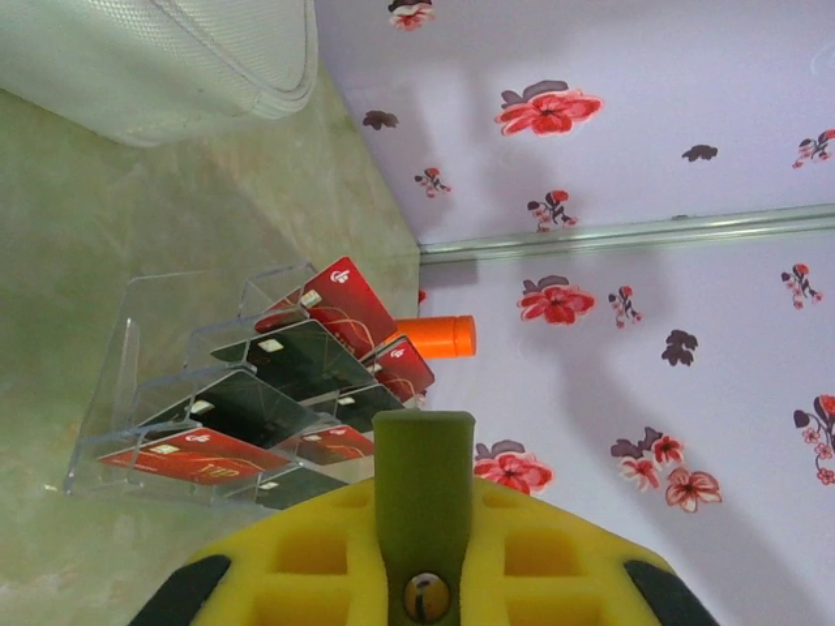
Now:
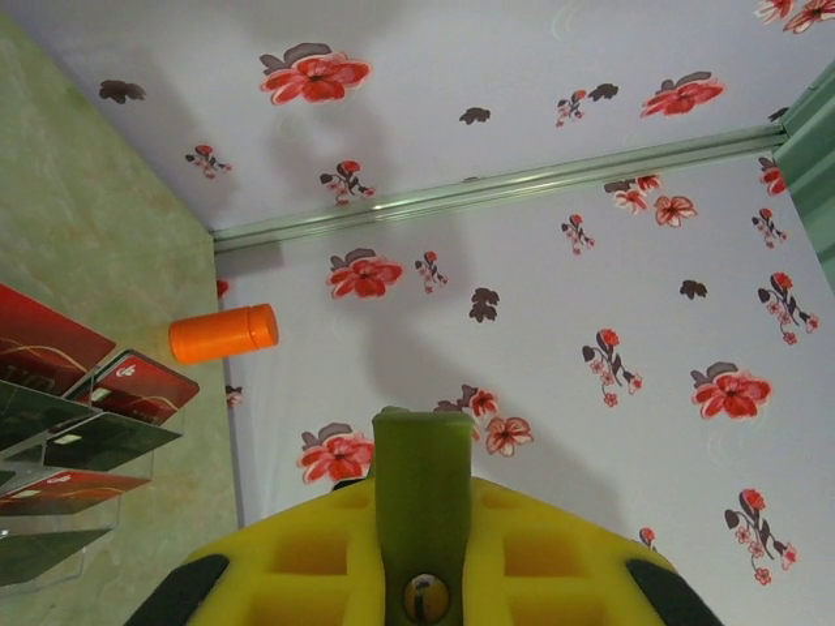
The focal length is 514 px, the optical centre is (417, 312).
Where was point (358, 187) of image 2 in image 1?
[561, 216]
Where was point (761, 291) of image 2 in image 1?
out of view
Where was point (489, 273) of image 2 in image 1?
[690, 315]
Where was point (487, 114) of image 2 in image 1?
[714, 151]
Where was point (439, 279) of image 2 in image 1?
[632, 315]
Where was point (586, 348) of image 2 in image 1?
[799, 413]
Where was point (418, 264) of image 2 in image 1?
[611, 297]
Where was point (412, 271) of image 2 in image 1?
[605, 304]
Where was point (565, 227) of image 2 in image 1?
[786, 277]
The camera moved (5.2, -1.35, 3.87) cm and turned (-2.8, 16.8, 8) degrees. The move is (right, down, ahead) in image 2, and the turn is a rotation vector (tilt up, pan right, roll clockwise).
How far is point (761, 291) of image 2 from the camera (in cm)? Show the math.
In image 1: out of view, so can't triangulate
Estimated depth ~ 79.8 cm
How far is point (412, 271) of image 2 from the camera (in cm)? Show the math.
In image 1: (605, 304)
Lens distortion: small
Corrected for the turn = (605, 304) rotated by (2.8, -16.8, -8) degrees = (443, 265)
Disparity in x = 443 - 412 = 31 px
Pixels from centre = 443 - 417 = 26 px
Depth = (focal length * move right - pixels from centre * move ahead) / disparity = (514 * 5.2 - 26 * 3.87) / 31 = (2672.8 - 100.62) / 31 = 2572.18 / 31 = 83.0 cm
